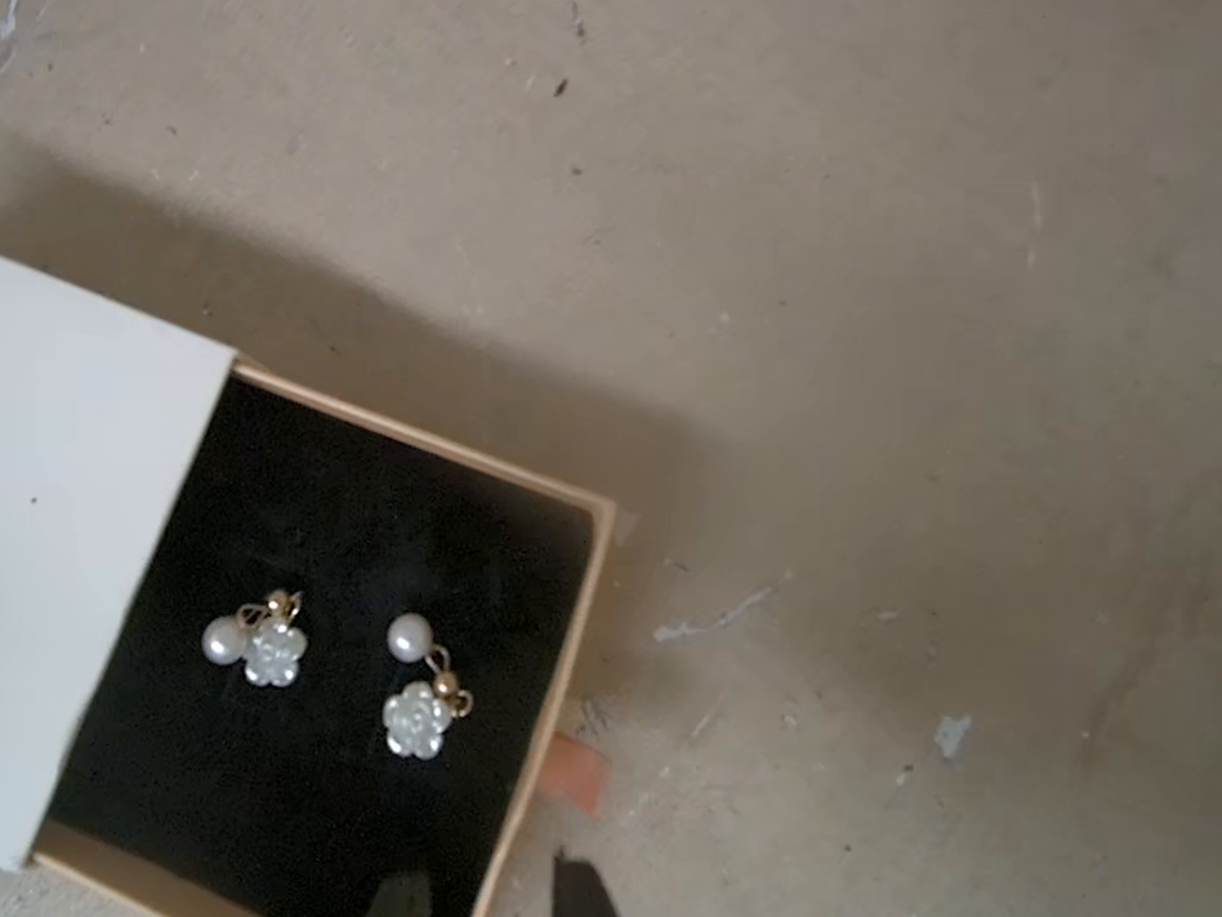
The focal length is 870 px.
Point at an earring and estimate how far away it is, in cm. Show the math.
Pixel: (253, 633)
Edges: (202, 650), (305, 634)
Size in pixels = √((305 - 202)² + (650 - 634)²) = 104 px
Real size ≈ 1.8 cm
Depth = focal length · real size / size in pixels = 870 · 1.8 / 104 = 15.1 cm
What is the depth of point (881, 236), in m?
0.184
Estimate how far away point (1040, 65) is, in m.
0.187
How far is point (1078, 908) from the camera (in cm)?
15.9
